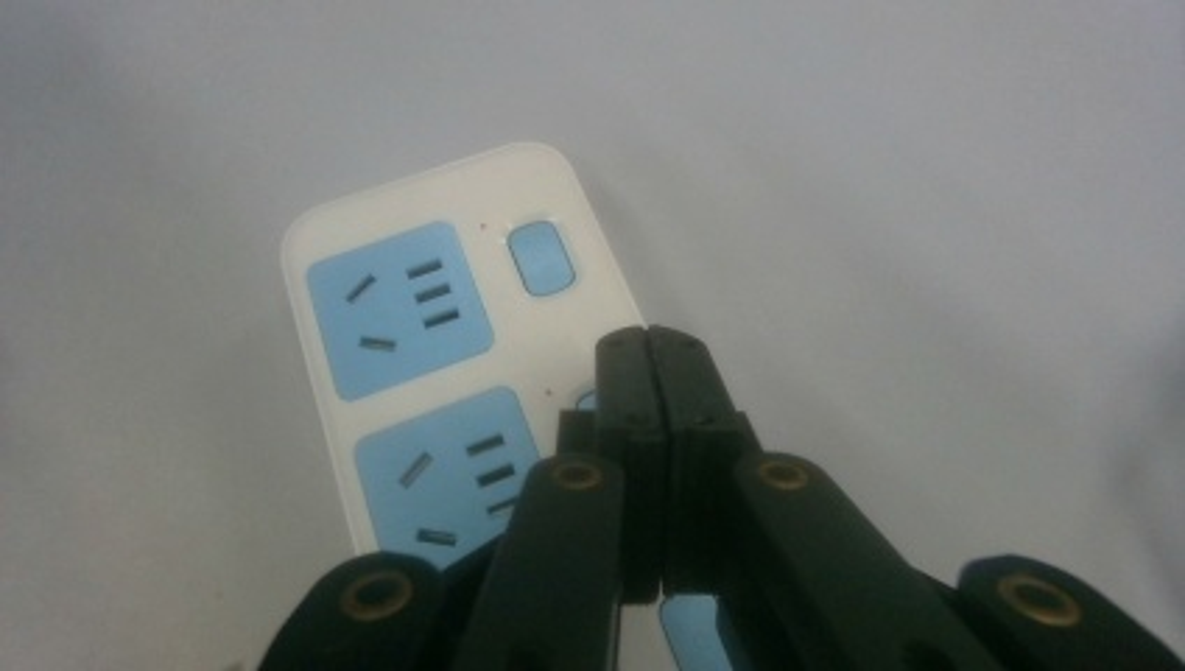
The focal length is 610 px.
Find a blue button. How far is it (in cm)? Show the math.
Position in the image: (538, 244)
Endpoints: (517, 267), (564, 249)
Apparent size = sqrt((564 - 517)**2 + (267 - 249)**2) = 50 px
Real size ~ 1.1 cm
Depth = focal length * real size / apparent size = 610 * 1.1 / 50 = 13.4 cm
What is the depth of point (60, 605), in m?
0.137
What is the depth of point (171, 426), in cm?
15.1
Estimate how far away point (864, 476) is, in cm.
15.2
